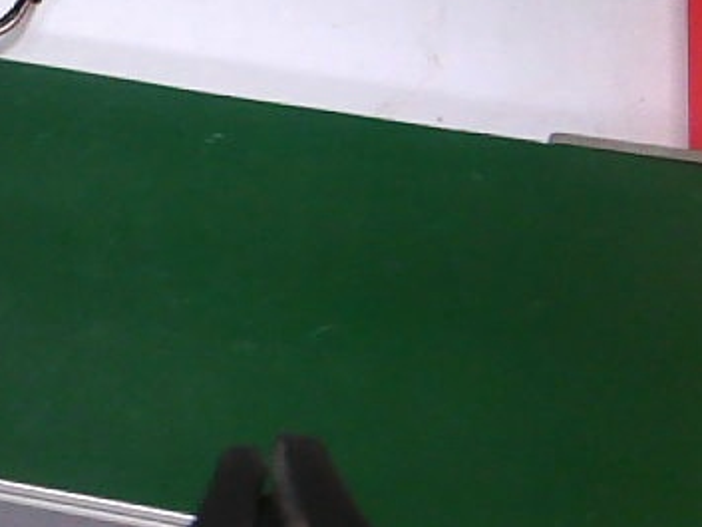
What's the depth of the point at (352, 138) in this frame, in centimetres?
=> Roughly 33.7 cm
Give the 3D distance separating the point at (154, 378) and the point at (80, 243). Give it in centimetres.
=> Roughly 5.4 cm
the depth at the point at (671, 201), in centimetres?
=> Roughly 33.4 cm
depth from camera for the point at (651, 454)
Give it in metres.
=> Roughly 0.293 m
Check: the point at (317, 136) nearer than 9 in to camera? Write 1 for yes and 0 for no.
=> 0
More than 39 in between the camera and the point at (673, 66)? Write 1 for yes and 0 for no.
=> 0
